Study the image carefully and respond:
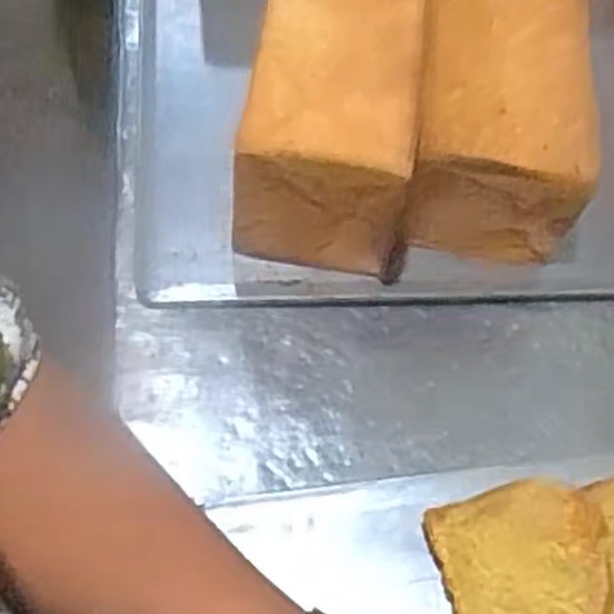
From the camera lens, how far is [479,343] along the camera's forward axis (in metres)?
0.531

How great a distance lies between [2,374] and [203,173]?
0.258 meters

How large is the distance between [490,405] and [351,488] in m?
0.096

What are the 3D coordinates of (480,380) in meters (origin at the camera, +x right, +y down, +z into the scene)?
(0.100, 0.042, 0.519)

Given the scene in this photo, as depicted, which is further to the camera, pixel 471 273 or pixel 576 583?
pixel 471 273

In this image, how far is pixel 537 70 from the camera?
530 millimetres

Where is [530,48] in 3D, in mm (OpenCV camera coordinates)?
(134, -156, 539)

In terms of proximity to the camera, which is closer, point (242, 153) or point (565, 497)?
point (565, 497)

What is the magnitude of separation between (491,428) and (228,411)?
0.146m

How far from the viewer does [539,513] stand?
0.427 meters

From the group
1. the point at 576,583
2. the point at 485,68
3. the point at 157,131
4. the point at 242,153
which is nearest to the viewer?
the point at 576,583

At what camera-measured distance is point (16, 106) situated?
194.4cm

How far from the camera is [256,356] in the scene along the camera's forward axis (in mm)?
517

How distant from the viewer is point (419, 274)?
21.45 inches

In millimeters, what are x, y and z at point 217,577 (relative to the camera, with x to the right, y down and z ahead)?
(-36, 108, 360)

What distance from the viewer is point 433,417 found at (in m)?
0.507

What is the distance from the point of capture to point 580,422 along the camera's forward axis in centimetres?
50.8

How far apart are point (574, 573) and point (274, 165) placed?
0.809ft

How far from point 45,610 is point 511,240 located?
0.337m

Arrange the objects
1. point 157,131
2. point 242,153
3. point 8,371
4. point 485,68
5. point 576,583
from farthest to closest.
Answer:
point 157,131 > point 485,68 > point 242,153 > point 576,583 > point 8,371

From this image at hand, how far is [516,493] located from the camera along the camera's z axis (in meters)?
0.437

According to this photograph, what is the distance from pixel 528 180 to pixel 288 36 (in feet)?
0.526
